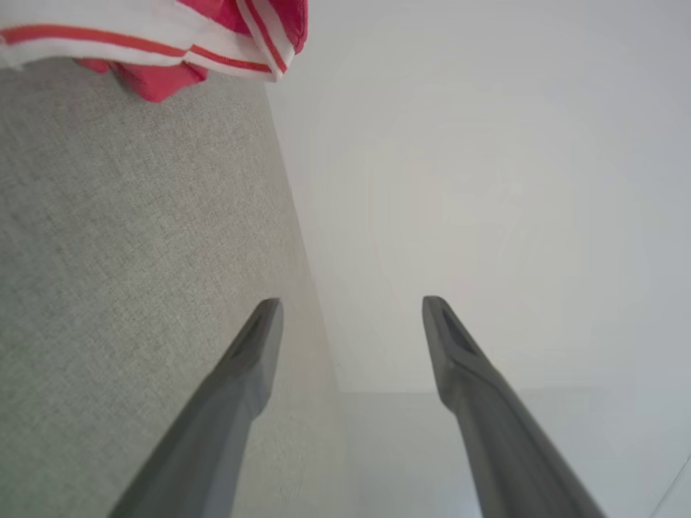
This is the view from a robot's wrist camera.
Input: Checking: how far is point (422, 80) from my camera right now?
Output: Around 476 mm.
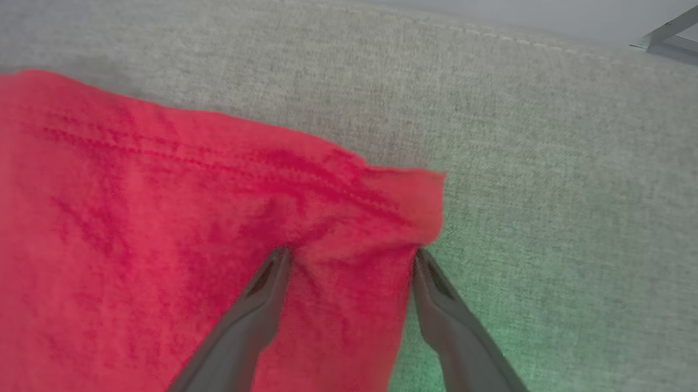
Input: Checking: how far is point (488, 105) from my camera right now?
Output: Around 125 mm.
